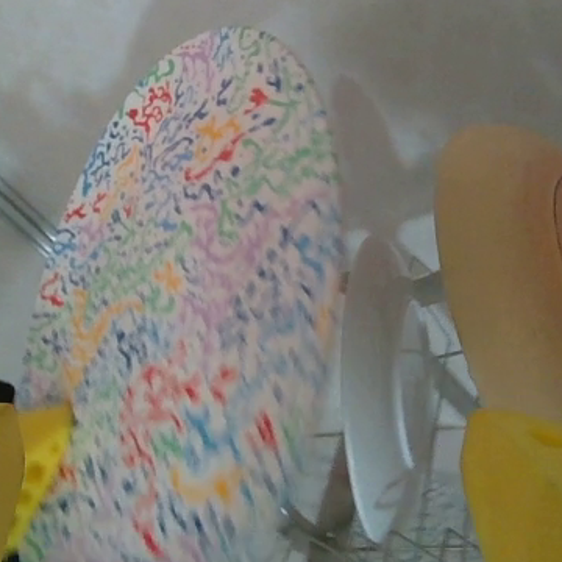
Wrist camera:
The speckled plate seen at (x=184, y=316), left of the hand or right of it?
Left

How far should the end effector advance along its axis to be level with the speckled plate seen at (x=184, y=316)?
12.3 centimeters

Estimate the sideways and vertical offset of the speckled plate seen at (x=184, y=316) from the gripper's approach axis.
2.2 centimeters to the left, then 6.5 centimeters down

